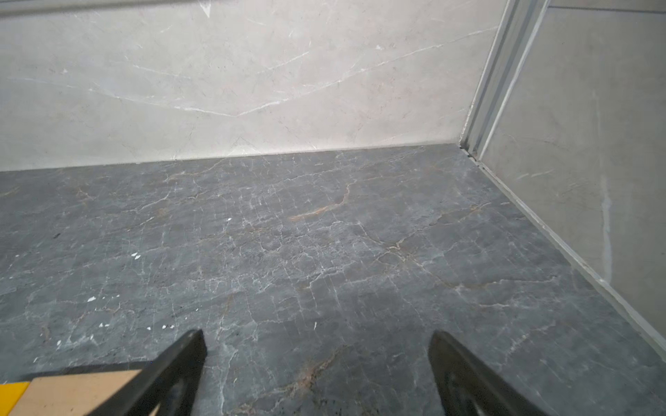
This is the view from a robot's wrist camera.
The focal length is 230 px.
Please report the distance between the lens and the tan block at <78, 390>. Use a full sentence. The tan block at <78, 390> appears at a camera distance of 16.6cm.
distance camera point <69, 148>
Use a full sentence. The camera is separated from point <69, 148> by 43.4cm.
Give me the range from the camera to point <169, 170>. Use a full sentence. The camera's distance to point <169, 170> comes out to 40.6cm.
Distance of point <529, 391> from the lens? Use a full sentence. Point <529, 391> sits 16.4cm from the camera.
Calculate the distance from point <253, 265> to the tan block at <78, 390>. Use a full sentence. Going straight from point <253, 265> to the tan block at <78, 390> covers 14.7cm.
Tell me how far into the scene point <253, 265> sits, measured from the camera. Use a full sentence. From the lens, point <253, 265> is about 25.3cm away.
